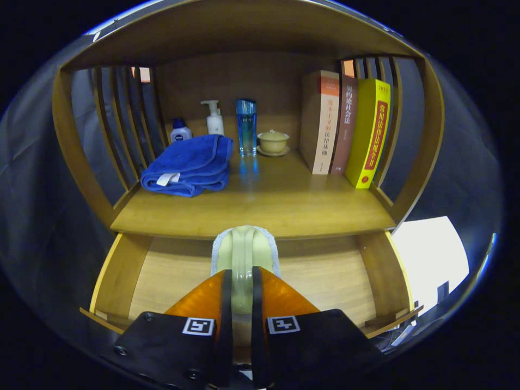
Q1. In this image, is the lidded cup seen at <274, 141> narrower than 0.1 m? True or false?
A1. true

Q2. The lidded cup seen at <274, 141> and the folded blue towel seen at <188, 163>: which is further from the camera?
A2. the lidded cup

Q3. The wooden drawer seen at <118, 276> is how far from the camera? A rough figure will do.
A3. 0.25 m

